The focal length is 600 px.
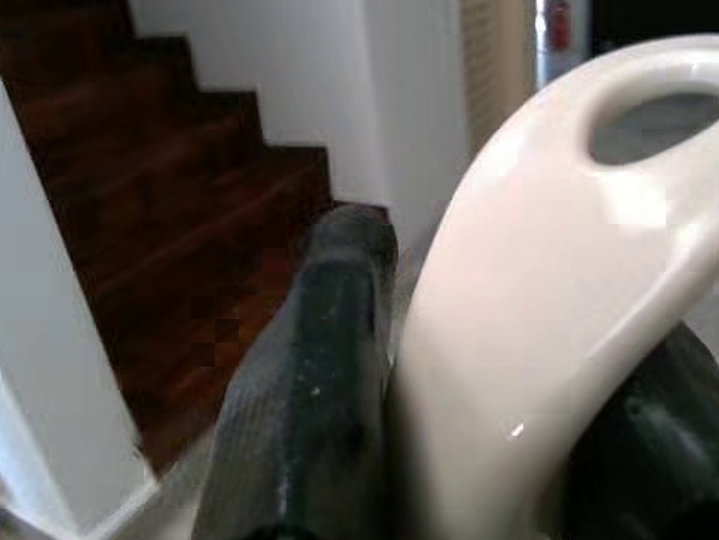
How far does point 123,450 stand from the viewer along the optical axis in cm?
98.0

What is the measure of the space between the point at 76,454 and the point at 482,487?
98.8 cm

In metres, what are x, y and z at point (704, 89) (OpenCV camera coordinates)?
(0.037, -0.019, 0.062)

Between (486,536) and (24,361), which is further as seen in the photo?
(24,361)

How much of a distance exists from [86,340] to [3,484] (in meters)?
0.325

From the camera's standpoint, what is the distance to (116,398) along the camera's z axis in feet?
3.124

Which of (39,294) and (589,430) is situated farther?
(39,294)

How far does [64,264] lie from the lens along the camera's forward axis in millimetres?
849

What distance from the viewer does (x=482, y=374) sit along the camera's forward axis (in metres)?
0.058

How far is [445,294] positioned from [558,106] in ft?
0.081

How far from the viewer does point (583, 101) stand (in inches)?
2.52

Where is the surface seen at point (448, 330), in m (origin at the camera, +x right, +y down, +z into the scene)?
(0.009, 0.006, 0.061)

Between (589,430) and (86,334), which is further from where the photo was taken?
(86,334)

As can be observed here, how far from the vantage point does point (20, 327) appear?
0.818 meters

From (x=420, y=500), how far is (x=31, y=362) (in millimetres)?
906

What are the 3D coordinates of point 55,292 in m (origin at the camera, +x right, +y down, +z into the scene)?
(-0.421, 0.031, 0.846)

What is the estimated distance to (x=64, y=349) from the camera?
2.860 ft

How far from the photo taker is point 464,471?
58mm

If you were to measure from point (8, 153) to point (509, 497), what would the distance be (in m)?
0.857

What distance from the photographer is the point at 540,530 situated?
0.062m

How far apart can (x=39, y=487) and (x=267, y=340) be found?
1.022 metres
